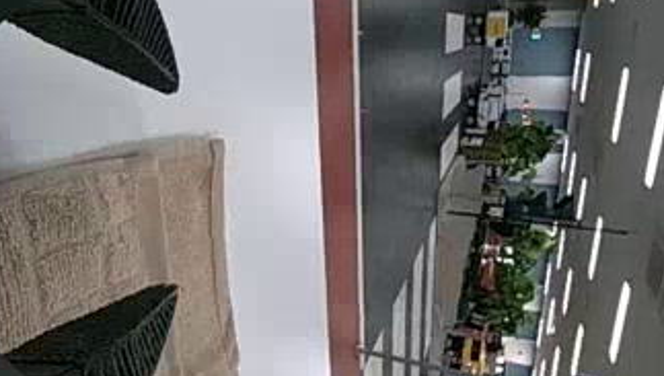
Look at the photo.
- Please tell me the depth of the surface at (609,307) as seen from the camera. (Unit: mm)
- 6724 mm
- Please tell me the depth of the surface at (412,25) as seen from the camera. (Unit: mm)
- 4292 mm
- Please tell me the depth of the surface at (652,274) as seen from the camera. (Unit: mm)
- 4918 mm
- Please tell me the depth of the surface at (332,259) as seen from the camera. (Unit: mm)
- 2922 mm
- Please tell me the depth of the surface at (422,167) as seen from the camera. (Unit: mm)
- 5332 mm
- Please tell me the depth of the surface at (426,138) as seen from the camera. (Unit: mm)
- 5449 mm
